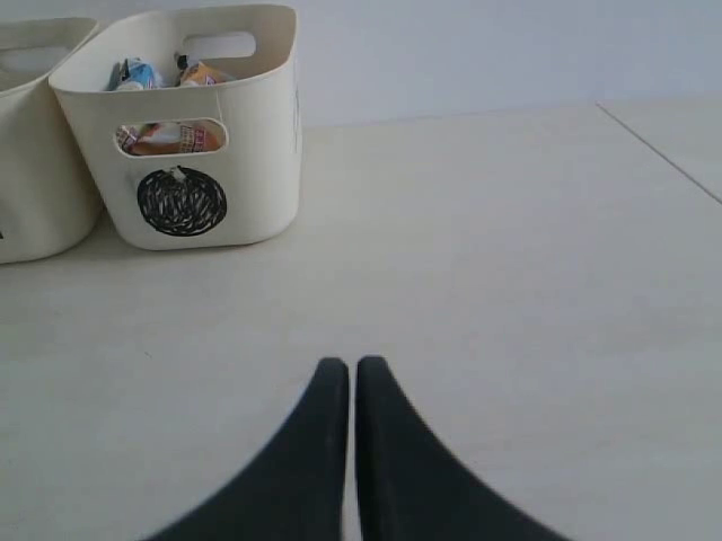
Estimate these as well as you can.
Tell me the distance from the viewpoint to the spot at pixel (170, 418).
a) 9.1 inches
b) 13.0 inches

b

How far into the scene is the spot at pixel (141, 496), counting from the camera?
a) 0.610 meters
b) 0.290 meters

b

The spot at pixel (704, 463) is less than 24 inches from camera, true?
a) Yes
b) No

a

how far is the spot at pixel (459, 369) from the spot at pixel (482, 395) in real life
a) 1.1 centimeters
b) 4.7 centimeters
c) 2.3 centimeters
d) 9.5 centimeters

c

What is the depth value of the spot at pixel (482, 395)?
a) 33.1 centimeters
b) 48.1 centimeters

a

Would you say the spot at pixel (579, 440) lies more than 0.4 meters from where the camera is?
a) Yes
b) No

b

